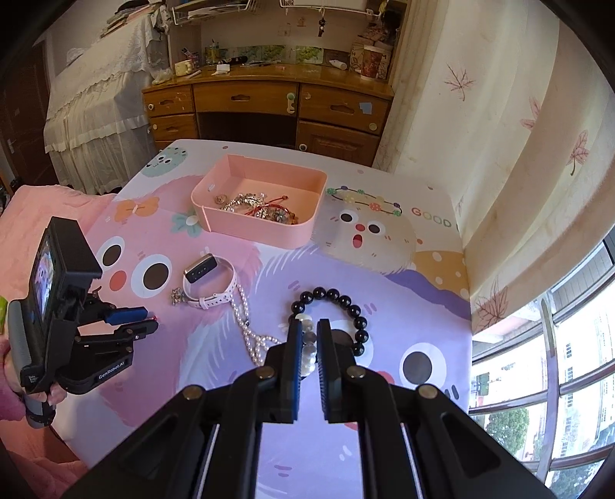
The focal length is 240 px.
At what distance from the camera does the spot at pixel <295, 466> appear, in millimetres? 167 mm
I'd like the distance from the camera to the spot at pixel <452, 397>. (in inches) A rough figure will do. 8 in
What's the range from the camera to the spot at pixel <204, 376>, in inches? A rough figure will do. 8 in
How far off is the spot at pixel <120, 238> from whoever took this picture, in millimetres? 296 mm
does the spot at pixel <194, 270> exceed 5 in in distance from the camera yes
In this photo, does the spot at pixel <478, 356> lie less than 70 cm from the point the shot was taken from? yes
